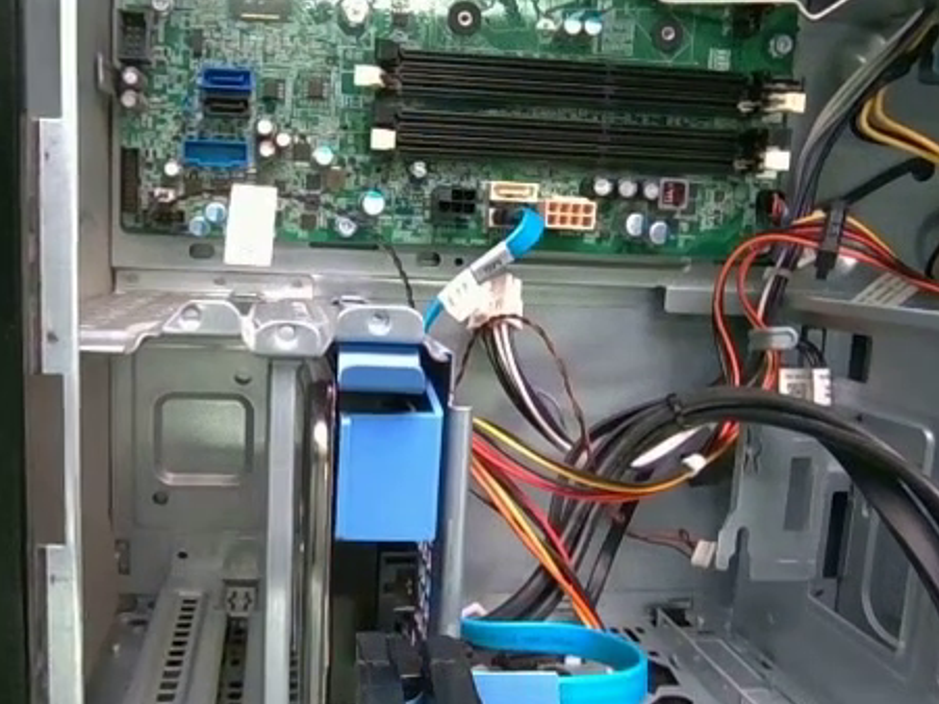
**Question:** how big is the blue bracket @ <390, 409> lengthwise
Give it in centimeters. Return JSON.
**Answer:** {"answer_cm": 4.0}

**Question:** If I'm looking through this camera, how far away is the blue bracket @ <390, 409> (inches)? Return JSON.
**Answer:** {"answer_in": 6.6}

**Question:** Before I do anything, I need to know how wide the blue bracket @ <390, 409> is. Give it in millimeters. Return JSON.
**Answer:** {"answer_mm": 21}

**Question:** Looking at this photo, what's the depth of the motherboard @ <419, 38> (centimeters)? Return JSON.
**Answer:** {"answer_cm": 29.2}

